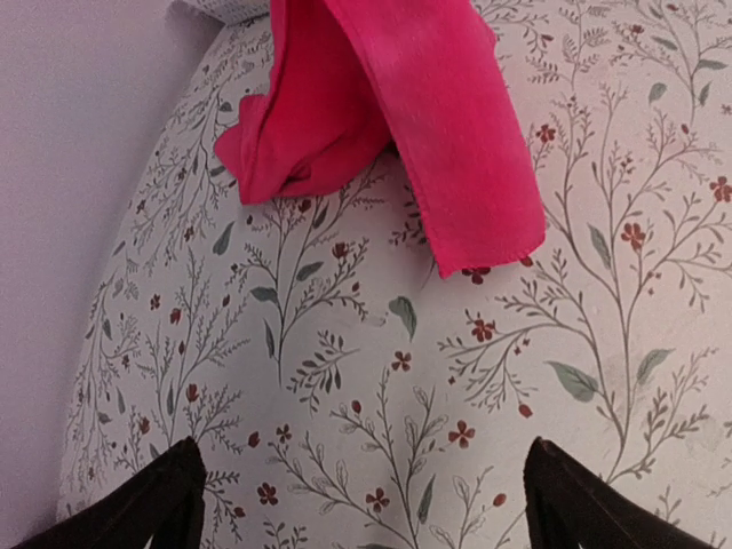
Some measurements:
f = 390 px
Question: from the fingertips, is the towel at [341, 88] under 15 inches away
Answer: yes

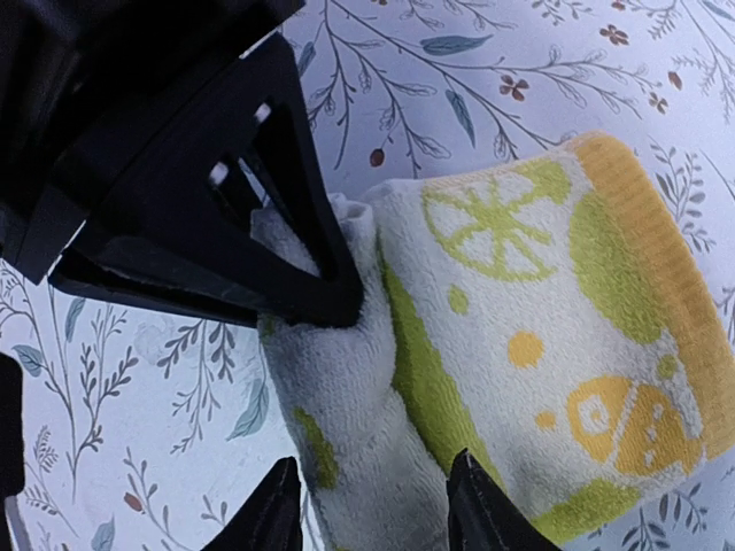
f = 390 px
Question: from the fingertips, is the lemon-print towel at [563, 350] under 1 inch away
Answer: no

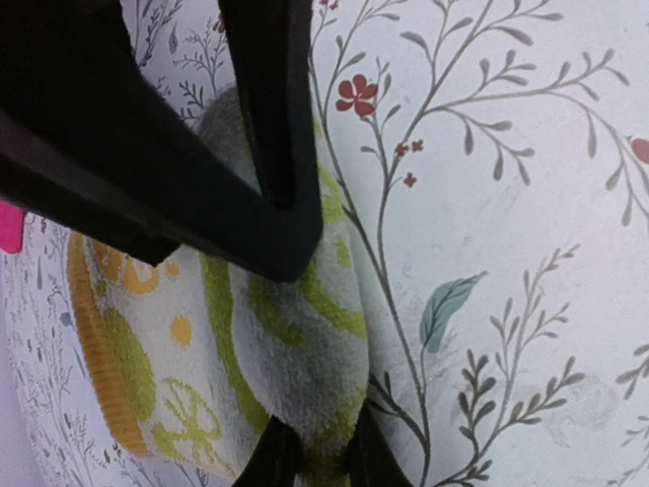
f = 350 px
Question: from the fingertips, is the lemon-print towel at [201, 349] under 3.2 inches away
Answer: yes

